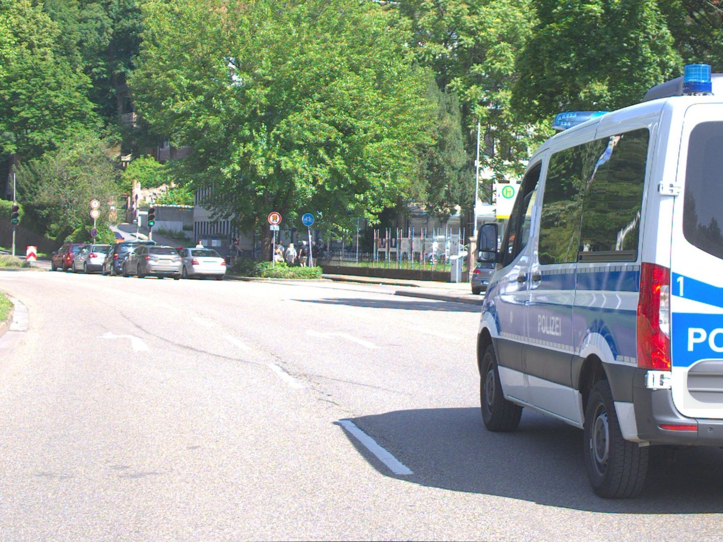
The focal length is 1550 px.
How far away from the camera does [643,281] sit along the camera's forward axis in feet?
28.1

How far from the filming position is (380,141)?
7248cm

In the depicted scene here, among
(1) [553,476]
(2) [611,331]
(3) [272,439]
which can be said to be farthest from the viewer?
(3) [272,439]

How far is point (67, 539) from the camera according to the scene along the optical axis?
25.5 ft

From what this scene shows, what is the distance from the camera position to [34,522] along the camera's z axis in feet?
27.5

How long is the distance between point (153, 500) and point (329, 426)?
12.1 ft

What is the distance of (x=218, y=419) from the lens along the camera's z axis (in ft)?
43.1

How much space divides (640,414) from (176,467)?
11.4 feet

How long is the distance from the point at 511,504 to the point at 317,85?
208 ft

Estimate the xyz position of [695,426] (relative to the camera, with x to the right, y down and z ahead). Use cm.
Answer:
(172, 80, 799)

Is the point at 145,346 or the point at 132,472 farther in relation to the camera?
the point at 145,346

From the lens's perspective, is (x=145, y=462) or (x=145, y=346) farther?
(x=145, y=346)

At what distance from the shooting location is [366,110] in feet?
238

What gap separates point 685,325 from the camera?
7975mm

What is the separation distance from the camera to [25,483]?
9554 mm

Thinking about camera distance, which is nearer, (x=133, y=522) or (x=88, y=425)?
(x=133, y=522)

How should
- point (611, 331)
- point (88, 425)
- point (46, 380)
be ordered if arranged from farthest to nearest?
point (46, 380) → point (88, 425) → point (611, 331)

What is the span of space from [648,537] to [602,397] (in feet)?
4.71

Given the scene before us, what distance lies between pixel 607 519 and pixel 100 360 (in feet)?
38.3

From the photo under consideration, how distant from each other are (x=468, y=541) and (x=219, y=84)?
62.2 meters

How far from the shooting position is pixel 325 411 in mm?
13782

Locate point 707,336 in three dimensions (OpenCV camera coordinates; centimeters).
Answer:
(178, 34, 799)

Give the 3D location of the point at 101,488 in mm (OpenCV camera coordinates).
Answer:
(-1583, 1322, 9449)
